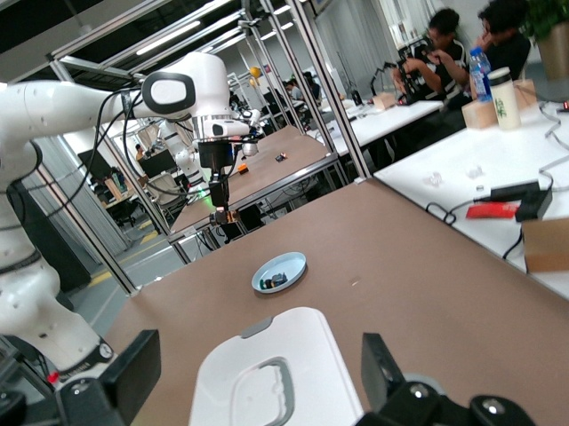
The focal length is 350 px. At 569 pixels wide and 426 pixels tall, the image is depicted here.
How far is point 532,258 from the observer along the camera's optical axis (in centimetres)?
64.5

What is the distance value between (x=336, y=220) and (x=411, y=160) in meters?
0.474

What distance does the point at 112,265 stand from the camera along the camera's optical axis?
5.001 ft

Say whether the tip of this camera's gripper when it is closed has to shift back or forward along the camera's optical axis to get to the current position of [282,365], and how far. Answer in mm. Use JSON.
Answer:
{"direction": "forward", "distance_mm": 351}

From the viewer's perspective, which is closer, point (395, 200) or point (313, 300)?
point (313, 300)

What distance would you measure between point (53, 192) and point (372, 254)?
1.249 meters

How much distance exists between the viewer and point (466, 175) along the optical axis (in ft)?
3.672

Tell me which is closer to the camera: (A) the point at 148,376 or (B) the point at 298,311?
(A) the point at 148,376

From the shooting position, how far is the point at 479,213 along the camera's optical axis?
2.906 ft

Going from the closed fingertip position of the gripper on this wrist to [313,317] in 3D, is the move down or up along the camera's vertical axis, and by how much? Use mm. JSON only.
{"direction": "down", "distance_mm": 114}

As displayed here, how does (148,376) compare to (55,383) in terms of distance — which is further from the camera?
(55,383)

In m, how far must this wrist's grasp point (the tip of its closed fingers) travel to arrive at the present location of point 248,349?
0.452

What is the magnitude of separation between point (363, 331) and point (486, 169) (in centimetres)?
72.4

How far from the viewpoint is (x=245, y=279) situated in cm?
116.6

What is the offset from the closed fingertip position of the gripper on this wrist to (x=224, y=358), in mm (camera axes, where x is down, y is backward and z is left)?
(187, -424, 96)

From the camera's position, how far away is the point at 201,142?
62.6 centimetres

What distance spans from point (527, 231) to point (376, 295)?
0.334 metres

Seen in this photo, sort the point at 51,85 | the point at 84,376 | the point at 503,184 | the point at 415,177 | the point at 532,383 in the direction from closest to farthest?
the point at 532,383 < the point at 51,85 < the point at 84,376 < the point at 503,184 < the point at 415,177

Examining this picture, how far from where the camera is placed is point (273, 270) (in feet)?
3.624

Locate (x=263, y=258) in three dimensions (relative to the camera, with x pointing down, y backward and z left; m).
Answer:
(0.160, -1.247, 0.084)

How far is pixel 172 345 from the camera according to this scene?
0.999 meters

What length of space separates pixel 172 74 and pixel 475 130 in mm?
1288

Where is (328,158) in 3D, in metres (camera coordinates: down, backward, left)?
(-0.350, -2.145, -0.260)

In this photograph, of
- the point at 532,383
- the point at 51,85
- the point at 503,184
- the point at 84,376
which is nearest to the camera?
the point at 532,383

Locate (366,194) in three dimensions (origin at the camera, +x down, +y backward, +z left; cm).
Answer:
(-7.7, -134.6, -31.3)

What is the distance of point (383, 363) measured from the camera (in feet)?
0.393

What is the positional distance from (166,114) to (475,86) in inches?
52.60
